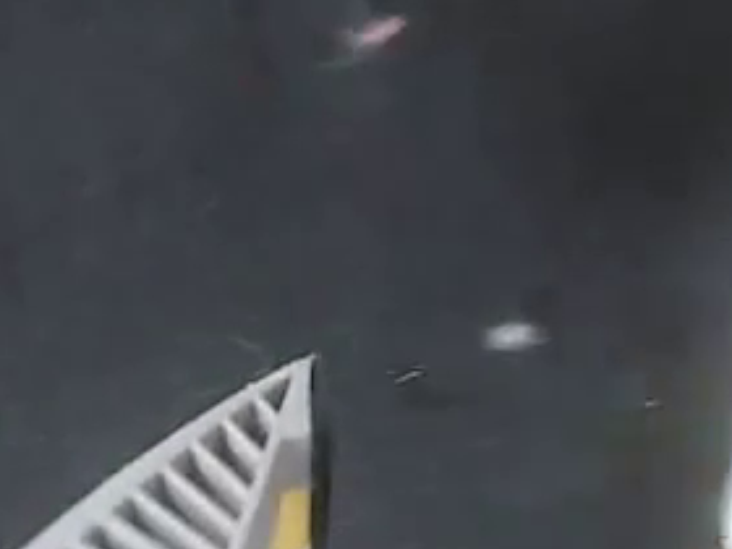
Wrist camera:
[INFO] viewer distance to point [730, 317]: 0.167 m
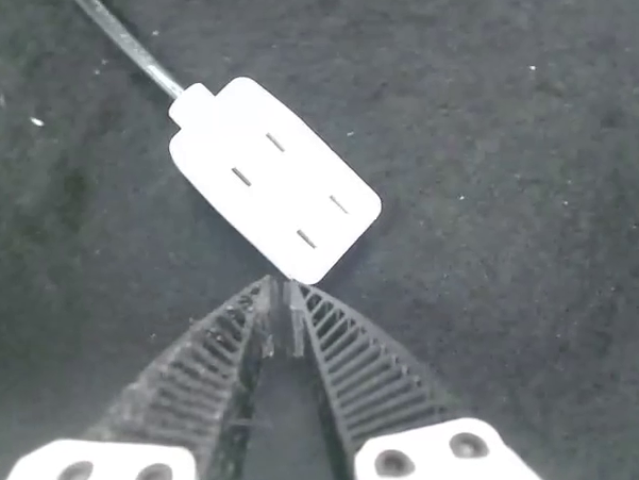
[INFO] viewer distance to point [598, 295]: 0.142 m
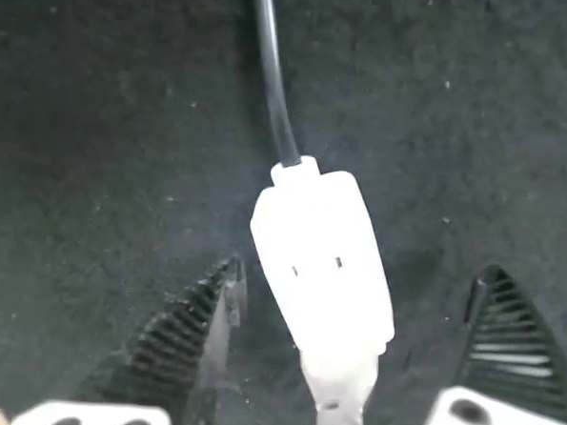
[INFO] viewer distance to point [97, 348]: 0.149 m
